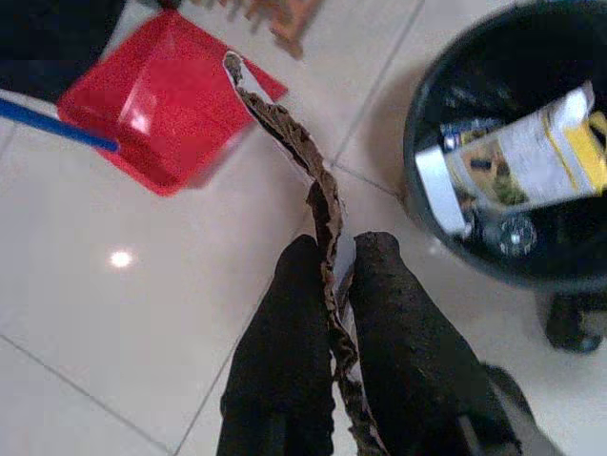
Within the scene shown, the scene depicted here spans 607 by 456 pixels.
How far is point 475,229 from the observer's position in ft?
1.611

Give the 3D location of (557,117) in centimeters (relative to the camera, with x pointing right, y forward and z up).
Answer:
(25.4, 38.1, 11.0)

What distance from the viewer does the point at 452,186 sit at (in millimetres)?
475

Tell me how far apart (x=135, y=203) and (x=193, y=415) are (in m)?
0.362

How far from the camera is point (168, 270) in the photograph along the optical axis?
632mm

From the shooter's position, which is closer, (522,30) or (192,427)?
(522,30)

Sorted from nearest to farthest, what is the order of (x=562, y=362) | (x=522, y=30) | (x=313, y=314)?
1. (x=313, y=314)
2. (x=522, y=30)
3. (x=562, y=362)

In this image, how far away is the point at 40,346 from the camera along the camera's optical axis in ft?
2.192

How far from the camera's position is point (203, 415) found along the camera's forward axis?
2.063 ft

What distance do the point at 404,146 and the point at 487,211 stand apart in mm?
173

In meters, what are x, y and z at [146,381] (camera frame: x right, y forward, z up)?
(-0.263, 0.641, -0.256)

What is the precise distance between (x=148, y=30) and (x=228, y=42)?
0.124 m

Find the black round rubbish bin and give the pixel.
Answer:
[417, 217]

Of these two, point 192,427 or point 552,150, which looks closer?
point 552,150

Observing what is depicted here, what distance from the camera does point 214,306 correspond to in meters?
0.622

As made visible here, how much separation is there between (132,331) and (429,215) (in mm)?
518

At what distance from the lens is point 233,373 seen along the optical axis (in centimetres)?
6.2

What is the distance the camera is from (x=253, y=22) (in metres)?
0.596
